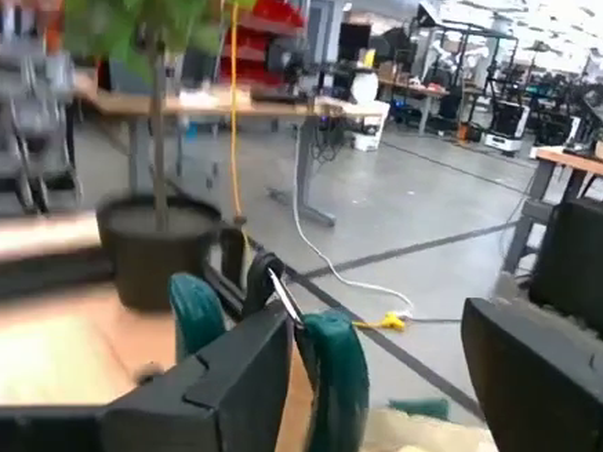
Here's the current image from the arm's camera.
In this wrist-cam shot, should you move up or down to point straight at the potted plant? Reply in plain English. In the picture, up.
